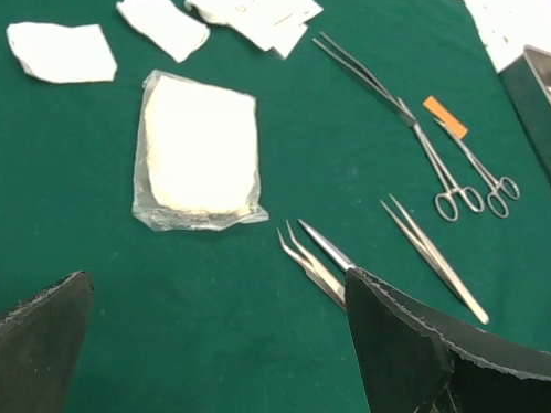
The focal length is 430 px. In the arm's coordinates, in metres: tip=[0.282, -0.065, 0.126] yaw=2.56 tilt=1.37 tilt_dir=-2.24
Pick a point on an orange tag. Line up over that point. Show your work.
Orange tag: pixel (459, 129)
Spot straight below the gripper: (146, 340)
Gap right in the image ≈ 0.324 m
Gap up in the image ≈ 0.254 m
Image right, in the arm's axes = (cos(yaw), sin(yaw)) = (cos(2.56), sin(2.56)) = (-0.836, 0.549)
Image up, in the arm's axes = (-sin(yaw), cos(yaw)) = (-0.549, -0.836)
Move = gap right × image right + gap up × image up = 0.324 × (-0.836, 0.549) + 0.254 × (-0.549, -0.836) = (-0.410, -0.034) m
New position = tip + move = (0.282, -0.065) + (-0.410, -0.034) = (-0.128, -0.099) m
Distance to move = √((-0.410)² + (-0.034)²) = 0.411 m
Lined up to begin with (within 0.02 m)? 0.411 ≥ 0.02, so no
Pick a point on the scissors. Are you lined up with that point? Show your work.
Scissors: pixel (469, 194)
Spot straight below the gripper: (146, 340)
Gap right in the image ≈ 0.312 m
Gap up in the image ≈ 0.168 m
Image right, in the arm's axes = (cos(yaw), sin(yaw)) = (cos(2.56), sin(2.56)) = (-0.836, 0.549)
Image up, in the arm's axes = (-sin(yaw), cos(yaw)) = (-0.549, -0.836)
Move = gap right × image right + gap up × image up = 0.312 × (-0.836, 0.549) + 0.168 × (-0.549, -0.836) = (-0.353, 0.031) m
New position = tip + move = (0.282, -0.065) + (-0.353, 0.031) = (-0.071, -0.034) m
Distance to move = √((-0.353)² + 0.031²) = 0.354 m
Lined up (within 0.02 m)? 0.354 ≥ 0.02, so no
